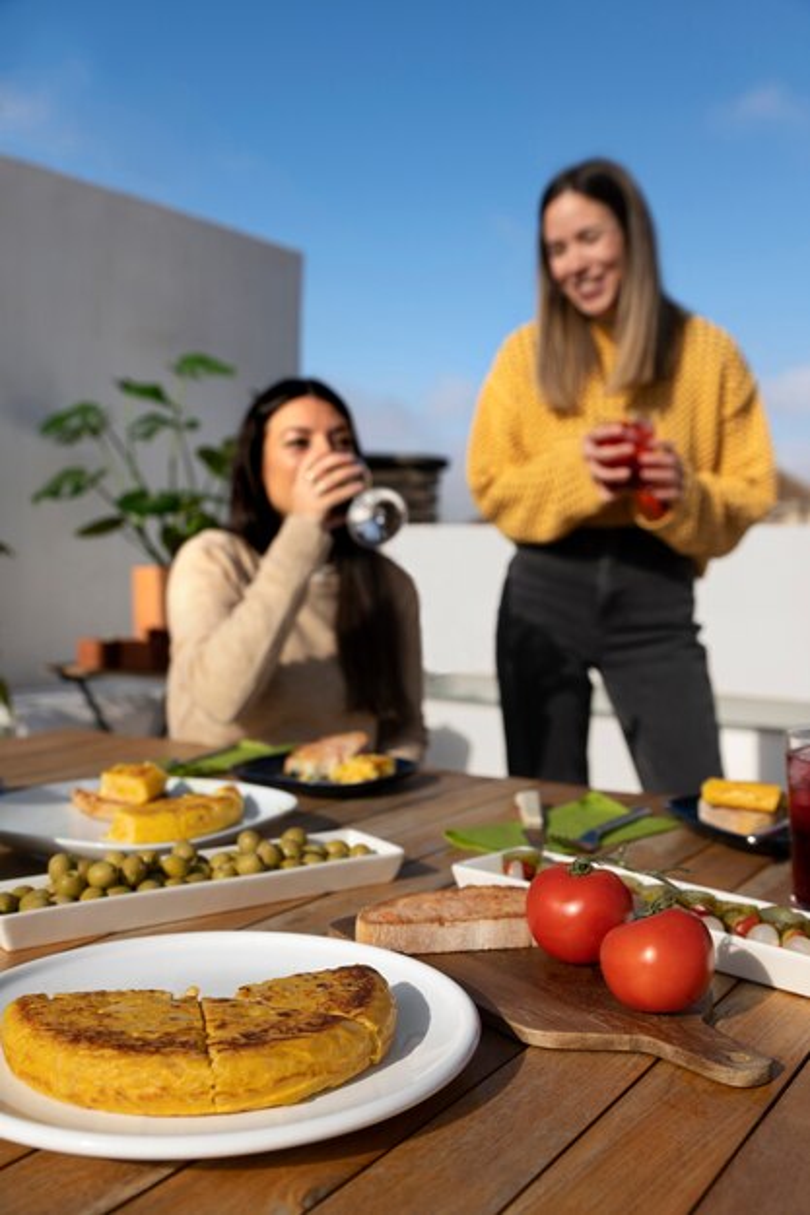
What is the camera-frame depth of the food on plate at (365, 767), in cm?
170.9
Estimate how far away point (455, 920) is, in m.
0.94
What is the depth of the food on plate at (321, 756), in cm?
175.2
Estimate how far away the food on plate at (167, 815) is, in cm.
125.9
